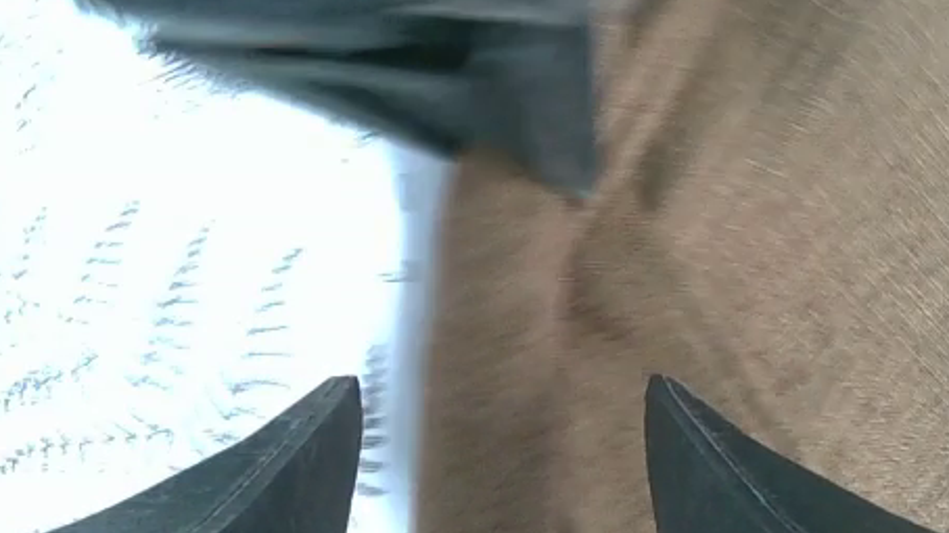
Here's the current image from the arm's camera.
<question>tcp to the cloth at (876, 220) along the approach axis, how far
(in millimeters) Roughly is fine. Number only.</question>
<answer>52</answer>
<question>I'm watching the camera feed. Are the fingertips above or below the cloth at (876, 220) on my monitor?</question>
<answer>below</answer>
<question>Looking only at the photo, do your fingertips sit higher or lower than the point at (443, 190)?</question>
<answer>lower</answer>
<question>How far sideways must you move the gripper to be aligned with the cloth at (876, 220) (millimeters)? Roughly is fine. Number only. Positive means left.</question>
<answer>-86</answer>
